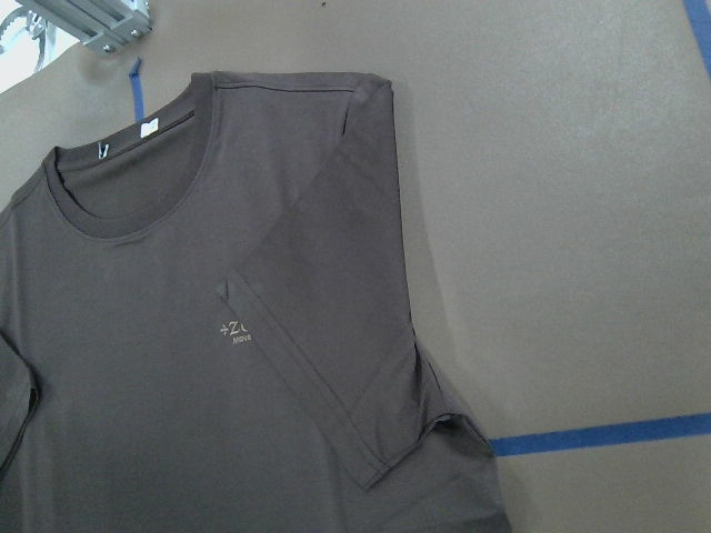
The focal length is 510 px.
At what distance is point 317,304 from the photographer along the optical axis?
1.133 ft

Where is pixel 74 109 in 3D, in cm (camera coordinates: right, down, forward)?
(-26.4, -14.6, 48.1)

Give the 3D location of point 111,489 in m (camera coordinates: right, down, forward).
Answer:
(-0.188, 0.172, 0.392)

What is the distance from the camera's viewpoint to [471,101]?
0.33 metres

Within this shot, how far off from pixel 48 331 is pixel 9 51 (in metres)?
0.50

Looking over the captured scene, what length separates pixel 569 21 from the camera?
1.011 feet

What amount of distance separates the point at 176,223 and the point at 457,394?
25.4 cm

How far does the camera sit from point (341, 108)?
0.36 m

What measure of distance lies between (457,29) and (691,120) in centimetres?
15.1

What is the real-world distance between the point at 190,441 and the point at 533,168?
11.72 inches

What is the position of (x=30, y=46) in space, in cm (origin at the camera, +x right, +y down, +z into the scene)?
(-44.4, -29.8, 69.5)

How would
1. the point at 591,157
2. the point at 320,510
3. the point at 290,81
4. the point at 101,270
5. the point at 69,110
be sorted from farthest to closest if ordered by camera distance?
the point at 69,110, the point at 101,270, the point at 290,81, the point at 320,510, the point at 591,157

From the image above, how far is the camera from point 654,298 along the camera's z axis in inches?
10.54

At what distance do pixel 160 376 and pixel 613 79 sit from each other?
0.36 m

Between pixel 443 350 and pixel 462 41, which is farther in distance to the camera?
pixel 462 41

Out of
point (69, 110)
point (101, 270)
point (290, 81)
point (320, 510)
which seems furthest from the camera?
point (69, 110)

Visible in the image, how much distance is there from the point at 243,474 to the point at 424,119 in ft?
0.88

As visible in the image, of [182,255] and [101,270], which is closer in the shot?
[182,255]

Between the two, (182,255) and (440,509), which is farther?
(182,255)

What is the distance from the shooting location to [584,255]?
28.5 centimetres

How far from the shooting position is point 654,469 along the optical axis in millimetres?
256

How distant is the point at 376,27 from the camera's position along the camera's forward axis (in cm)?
36.3

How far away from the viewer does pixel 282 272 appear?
0.36 metres
